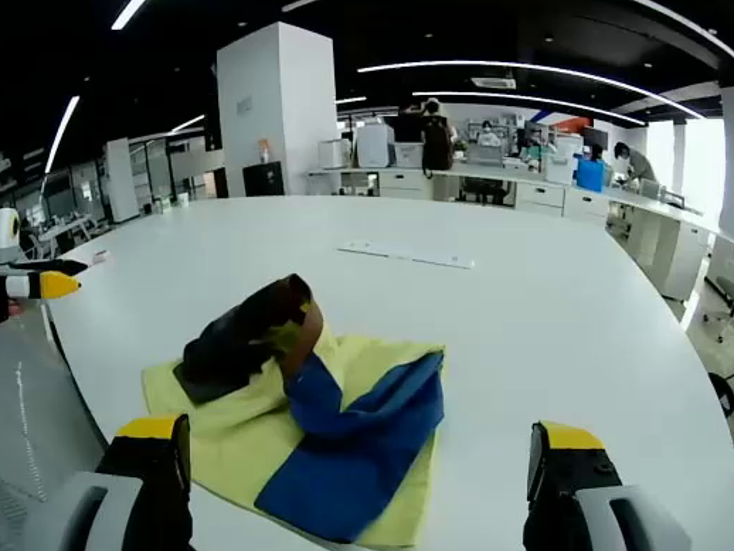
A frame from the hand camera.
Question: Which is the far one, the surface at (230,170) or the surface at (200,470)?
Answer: The surface at (230,170), by depth.

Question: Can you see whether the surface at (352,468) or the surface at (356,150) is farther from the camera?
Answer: Farther: the surface at (356,150)

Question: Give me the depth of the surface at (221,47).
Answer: Its depth is about 2.65 m.

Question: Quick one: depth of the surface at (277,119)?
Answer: Estimated at 2.67 m.

